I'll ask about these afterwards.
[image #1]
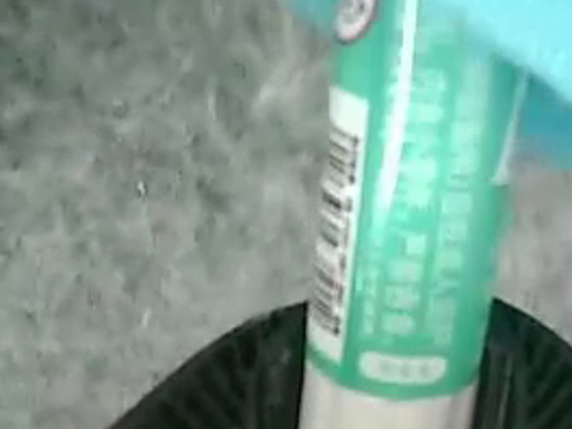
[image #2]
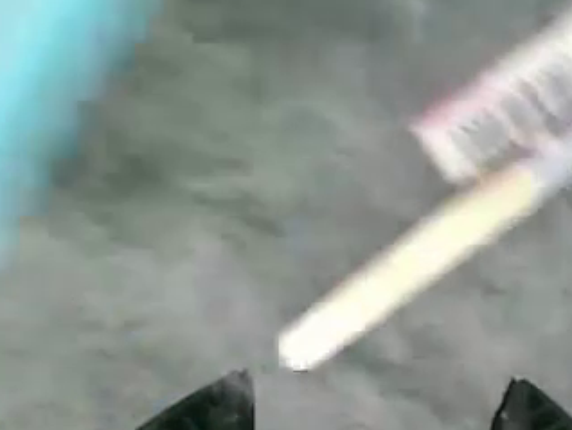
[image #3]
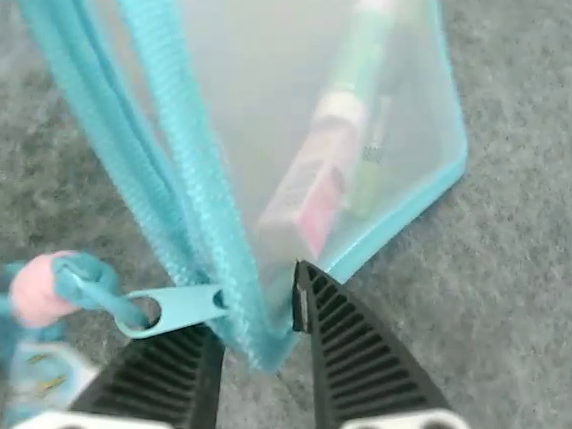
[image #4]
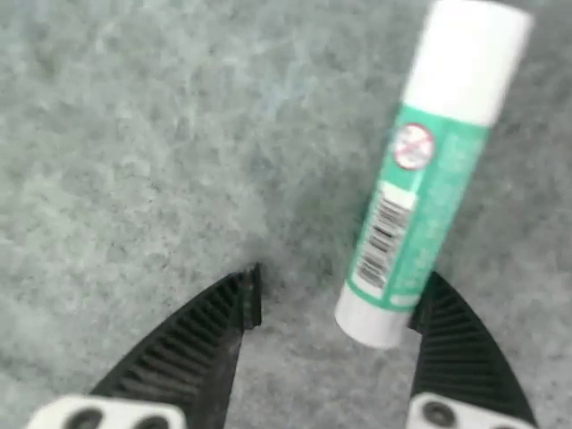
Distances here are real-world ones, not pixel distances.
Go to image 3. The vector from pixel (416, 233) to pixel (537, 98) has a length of 5 in.
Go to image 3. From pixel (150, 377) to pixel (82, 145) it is 6 in.
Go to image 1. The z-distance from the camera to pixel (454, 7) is 3 in.
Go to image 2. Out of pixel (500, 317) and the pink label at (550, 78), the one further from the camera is pixel (500, 317).
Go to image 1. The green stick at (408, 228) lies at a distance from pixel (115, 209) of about 5 in.
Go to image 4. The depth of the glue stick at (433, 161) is 4 in.
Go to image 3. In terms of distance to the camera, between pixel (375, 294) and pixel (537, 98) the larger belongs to pixel (537, 98).
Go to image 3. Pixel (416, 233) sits 9 in from the camera.
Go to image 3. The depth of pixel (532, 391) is 10 in.
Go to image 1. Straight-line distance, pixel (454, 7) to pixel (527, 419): 2 in.
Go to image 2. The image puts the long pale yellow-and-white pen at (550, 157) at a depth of 7 in.
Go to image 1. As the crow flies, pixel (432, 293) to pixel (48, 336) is 6 in.
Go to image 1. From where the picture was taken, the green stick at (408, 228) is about 4 in away.
